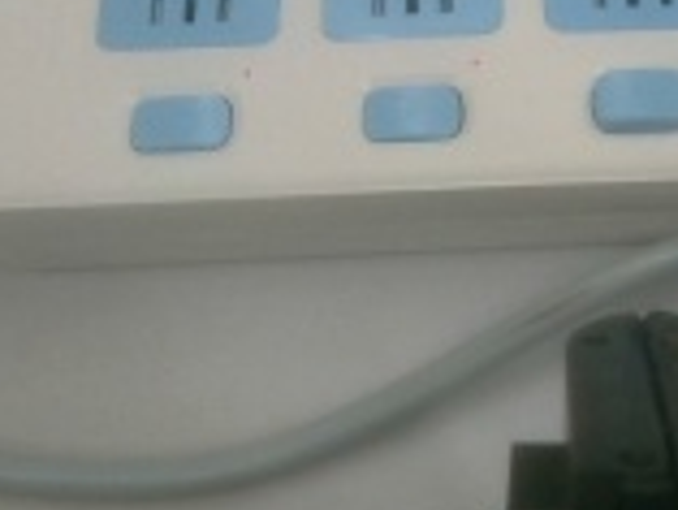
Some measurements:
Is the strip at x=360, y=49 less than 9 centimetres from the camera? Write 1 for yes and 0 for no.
0
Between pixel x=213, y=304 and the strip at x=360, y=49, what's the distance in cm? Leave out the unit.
5.9
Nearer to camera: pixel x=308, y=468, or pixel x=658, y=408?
pixel x=658, y=408
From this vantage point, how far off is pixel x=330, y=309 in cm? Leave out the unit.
19.5
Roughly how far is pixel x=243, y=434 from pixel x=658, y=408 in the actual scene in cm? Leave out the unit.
11.4
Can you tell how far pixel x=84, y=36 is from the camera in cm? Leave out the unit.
19.4
